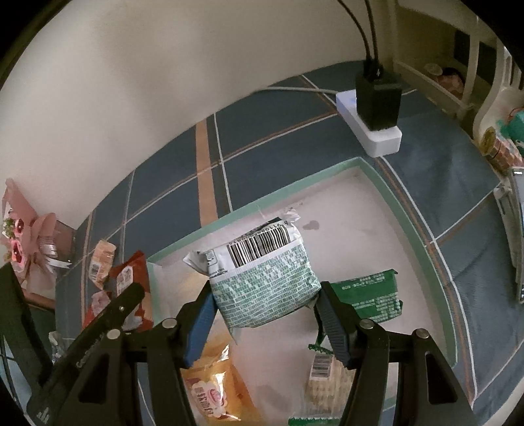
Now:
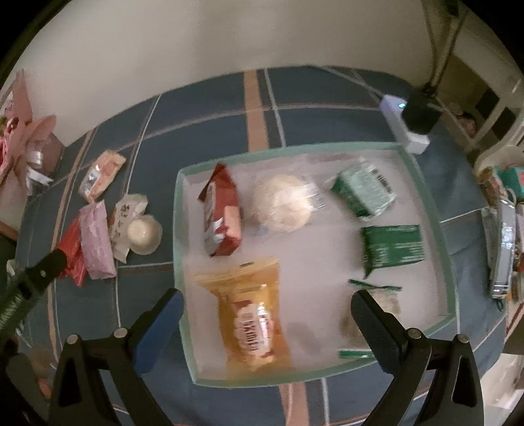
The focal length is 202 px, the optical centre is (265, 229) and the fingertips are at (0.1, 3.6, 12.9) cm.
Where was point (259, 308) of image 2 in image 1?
[209, 383]
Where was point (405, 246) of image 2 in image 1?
[370, 304]
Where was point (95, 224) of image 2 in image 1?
[102, 311]
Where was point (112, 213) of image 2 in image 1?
[115, 297]
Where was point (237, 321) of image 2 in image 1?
[192, 393]
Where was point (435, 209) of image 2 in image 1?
[422, 225]
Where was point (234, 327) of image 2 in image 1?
[192, 396]
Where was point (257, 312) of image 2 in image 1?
[206, 386]
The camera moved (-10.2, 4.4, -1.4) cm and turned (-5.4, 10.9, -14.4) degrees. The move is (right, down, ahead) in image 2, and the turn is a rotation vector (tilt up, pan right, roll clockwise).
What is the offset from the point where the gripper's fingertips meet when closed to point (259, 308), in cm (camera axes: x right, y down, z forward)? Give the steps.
In image 1: (209, 383)
Lens distortion: too large to triangulate
Depth by eye ≈ 14.5 cm
Right of the camera ≈ -0.4 cm
Down from the camera ≈ 6.0 cm
From the fingertips = (right, down, depth) - fingertips = (-0.4, 6.0, 14.5) - (0.1, 3.6, 12.9) = (-0.5, 2.4, 1.6) cm
Between the fingers? no
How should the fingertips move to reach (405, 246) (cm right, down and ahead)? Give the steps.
In image 1: (370, 304)
Lens distortion: too large to triangulate
Depth by eye ≈ 16.6 cm
Right of the camera ≈ 14.1 cm
Down from the camera ≈ 1.6 cm
From the fingertips = (right, down, depth) - fingertips = (14.1, 1.6, 16.6) - (0.1, 3.6, 12.9) = (14.0, -2.0, 3.7) cm
Between the fingers? no
